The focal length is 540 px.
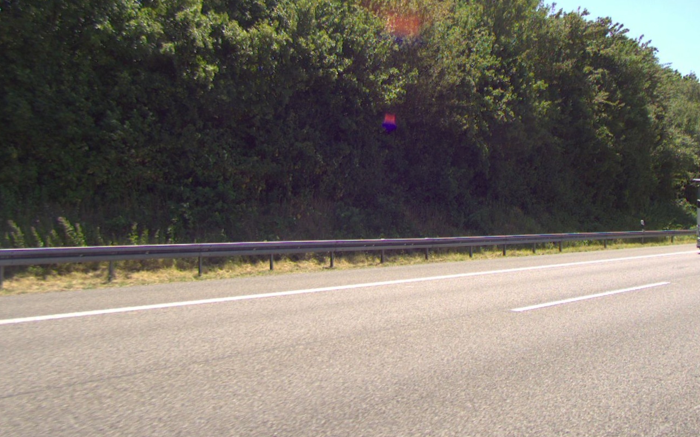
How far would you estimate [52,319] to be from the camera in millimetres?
7749

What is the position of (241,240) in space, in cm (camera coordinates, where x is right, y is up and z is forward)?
(-334, -65, 1690)

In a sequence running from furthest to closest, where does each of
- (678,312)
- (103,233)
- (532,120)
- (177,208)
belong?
(532,120) > (177,208) > (103,233) > (678,312)

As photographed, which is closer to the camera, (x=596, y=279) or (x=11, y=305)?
(x=11, y=305)

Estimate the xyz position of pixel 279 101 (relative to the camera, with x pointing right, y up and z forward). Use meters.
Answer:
(-2.56, 4.13, 19.86)

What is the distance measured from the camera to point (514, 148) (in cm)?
2830

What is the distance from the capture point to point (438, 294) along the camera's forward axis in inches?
385

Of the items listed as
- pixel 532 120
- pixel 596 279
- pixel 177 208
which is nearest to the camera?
pixel 596 279

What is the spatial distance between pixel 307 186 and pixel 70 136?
7676mm

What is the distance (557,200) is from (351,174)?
1501 centimetres

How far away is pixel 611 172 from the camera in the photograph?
113 ft

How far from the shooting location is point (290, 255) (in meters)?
17.0

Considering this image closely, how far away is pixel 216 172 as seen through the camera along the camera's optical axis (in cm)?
1735

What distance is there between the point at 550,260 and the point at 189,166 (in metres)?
11.8

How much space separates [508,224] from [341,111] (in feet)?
32.2

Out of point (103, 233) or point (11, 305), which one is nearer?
point (11, 305)

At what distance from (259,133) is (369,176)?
454cm

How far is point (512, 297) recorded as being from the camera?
9348mm

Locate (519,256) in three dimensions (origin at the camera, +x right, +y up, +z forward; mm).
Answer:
(5834, -1263, 18443)

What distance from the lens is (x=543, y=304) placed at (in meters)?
8.77

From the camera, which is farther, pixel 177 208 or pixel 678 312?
pixel 177 208

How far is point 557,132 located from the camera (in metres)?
31.6

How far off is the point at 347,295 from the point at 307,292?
85 centimetres
